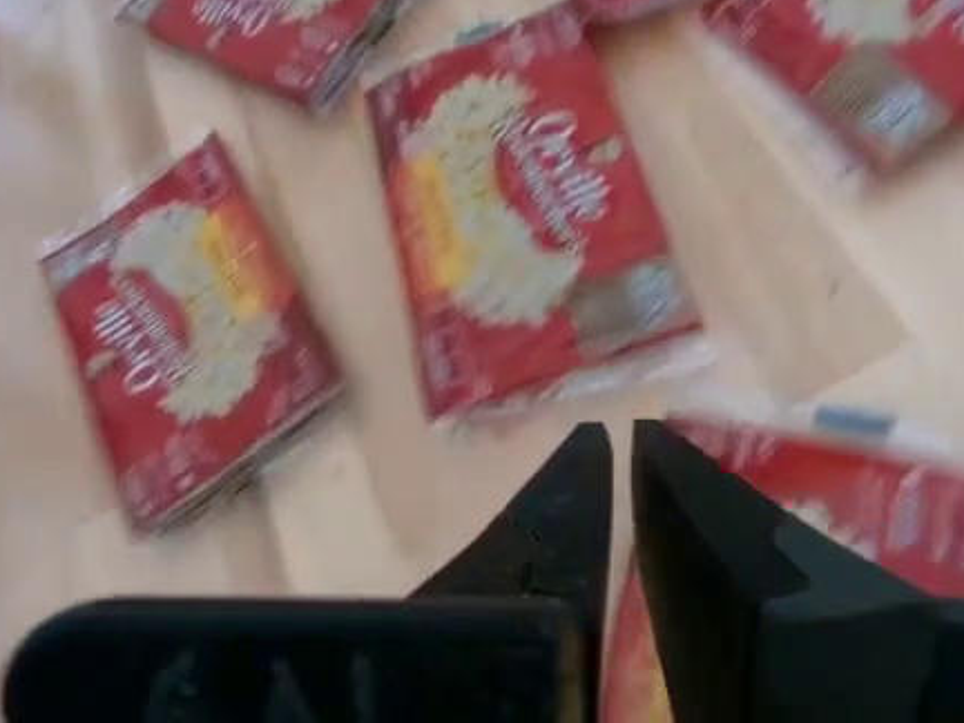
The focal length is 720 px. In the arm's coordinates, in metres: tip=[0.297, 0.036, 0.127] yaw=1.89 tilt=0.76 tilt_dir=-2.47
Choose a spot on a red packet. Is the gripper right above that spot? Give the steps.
Red packet: at (550, 300)
Where the gripper would land: (714, 520)
Gap right in the picture ≈ -0.050 m
Gap up in the picture ≈ 0.078 m
Picture right, in the arm's axes = (cos(yaw), sin(yaw)) = (cos(1.89), sin(1.89)) = (-0.314, 0.949)
Picture up, in the arm's axes = (-sin(yaw), cos(yaw)) = (-0.949, -0.314)
Move = gap right · picture right + gap up · picture up = -0.050 · (-0.314, 0.949) + 0.078 · (-0.949, -0.314) = (-0.058, -0.072) m
Target = tip + move = (0.297, 0.036) + (-0.058, -0.072) = (0.239, -0.036) m
Distance to move = √((-0.058)² + (-0.072)²) = 0.092 m
Lined up (within 0.02 m)? 0.092 ≥ 0.02, so no
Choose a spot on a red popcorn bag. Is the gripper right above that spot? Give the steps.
Red popcorn bag: at (208, 369)
Where the gripper would land: (714, 520)
Gap right in the picture ≈ -0.196 m
Gap up in the picture ≈ 0.063 m
Picture right, in the arm's axes = (cos(yaw), sin(yaw)) = (cos(1.89), sin(1.89)) = (-0.314, 0.949)
Picture up, in the arm's axes = (-sin(yaw), cos(yaw)) = (-0.949, -0.314)
Move = gap right · picture right + gap up · picture up = -0.196 · (-0.314, 0.949) + 0.063 · (-0.949, -0.314) = (0.002, -0.206) m
Target = tip + move = (0.297, 0.036) + (0.002, -0.206) = (0.299, -0.170) m
Distance to move = √(0.002² + (-0.206)²) = 0.206 m
Lined up (within 0.02 m)? 0.206 ≥ 0.02, so no
